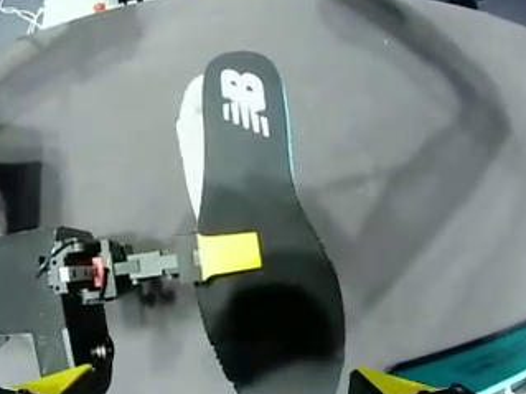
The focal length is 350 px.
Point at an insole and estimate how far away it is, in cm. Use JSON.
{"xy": [267, 183], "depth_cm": 21.8}
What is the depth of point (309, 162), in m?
0.431
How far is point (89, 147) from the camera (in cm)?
42.4
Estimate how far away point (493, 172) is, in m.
0.441
